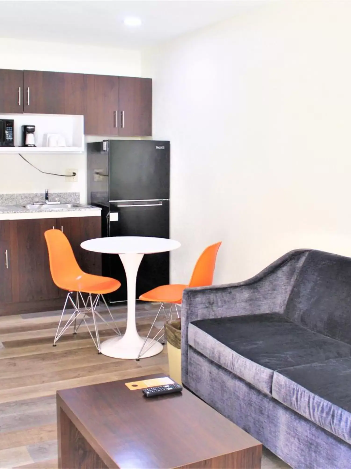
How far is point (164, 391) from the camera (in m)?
2.699
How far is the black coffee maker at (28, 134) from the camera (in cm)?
585.5
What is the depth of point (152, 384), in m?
2.807
